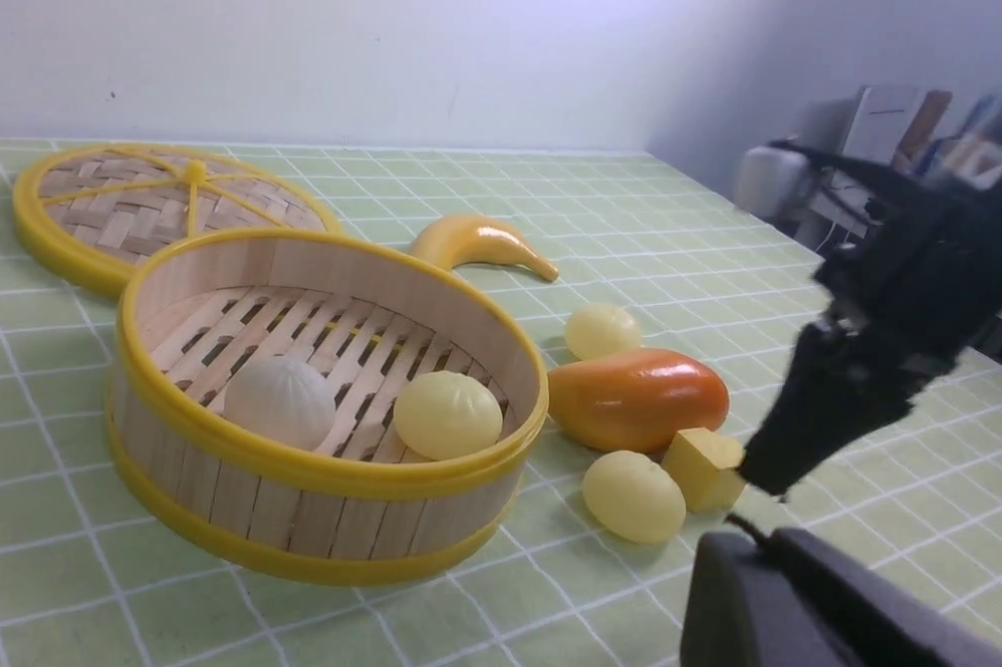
- the steamer basket @ x=349, y=513 physical width (inches): 8
